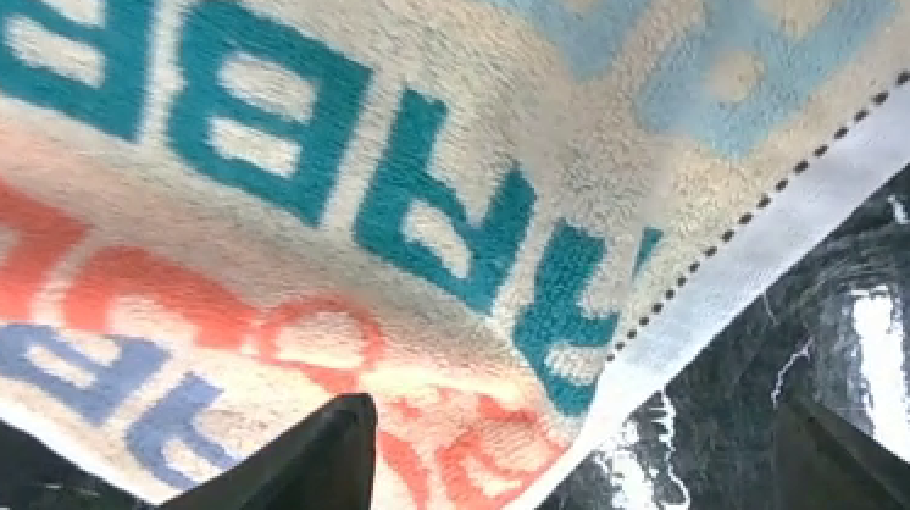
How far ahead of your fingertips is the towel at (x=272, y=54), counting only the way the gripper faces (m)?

0.065 m or so.

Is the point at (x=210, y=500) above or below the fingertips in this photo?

The point at (x=210, y=500) appears below the fingertips in the photo.

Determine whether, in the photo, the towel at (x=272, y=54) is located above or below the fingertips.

The towel at (x=272, y=54) appears above the fingertips in the photo.

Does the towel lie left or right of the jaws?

That's left.

